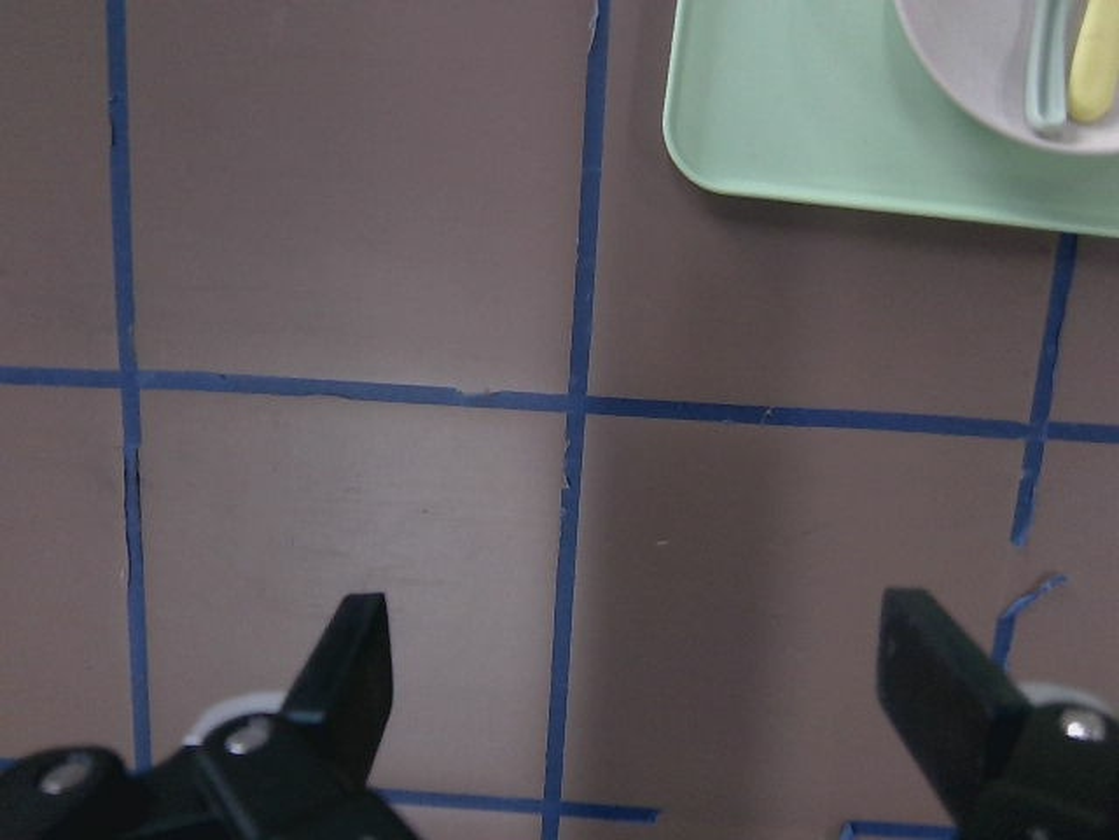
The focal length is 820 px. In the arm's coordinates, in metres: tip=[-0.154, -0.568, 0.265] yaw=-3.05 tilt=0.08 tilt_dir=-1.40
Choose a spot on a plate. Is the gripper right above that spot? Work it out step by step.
Plate: pixel (969, 42)
Going straight down, the gripper lands at: (611, 425)
Error right in the image ~ 0.173 m
Error up in the image ~ 0.184 m
Image right, in the arm's axes = (cos(yaw), sin(yaw)) = (cos(-3.05), sin(-3.05)) = (-0.996, -0.091)
Image up, in the arm's axes = (-sin(yaw), cos(yaw)) = (0.091, -0.996)
Move = error right * image right + error up * image up = 0.173 * (-0.996, -0.091) + 0.184 * (0.091, -0.996) = (-0.156, -0.199) m
Target = tip + move = (-0.154, -0.568) + (-0.156, -0.199) = (-0.310, -0.767) m
Distance to move = sqrt((-0.156)**2 + (-0.199)**2) = 0.253 m
Lined up (within 0.02 m)? 0.253 >= 0.02, so no
